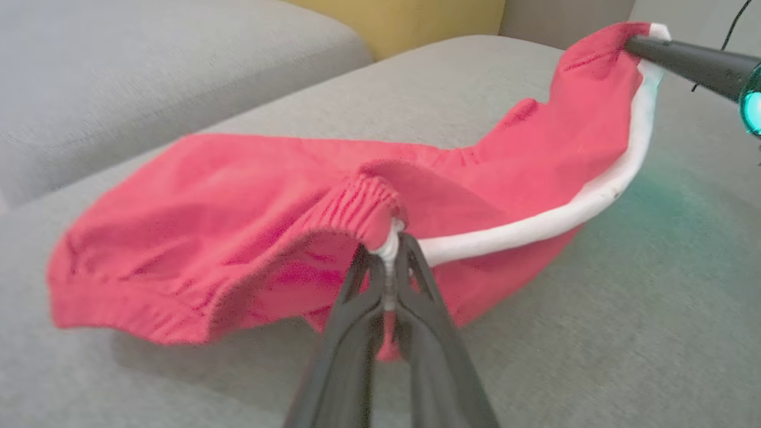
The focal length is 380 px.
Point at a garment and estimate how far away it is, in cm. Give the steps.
Pixel: (204, 253)
Edge pixels: (52, 301), (646, 147)
Size in the image = √((646 − 52)² + (301 − 147)²) = 614 px
Physical size ≈ 28.8 cm
Depth = focal length × physical size ÷ size in the image = 380 × 28.8 ÷ 614 = 17.8 cm
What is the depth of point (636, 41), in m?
0.244
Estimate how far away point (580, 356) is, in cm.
18.5
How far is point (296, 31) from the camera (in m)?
0.608
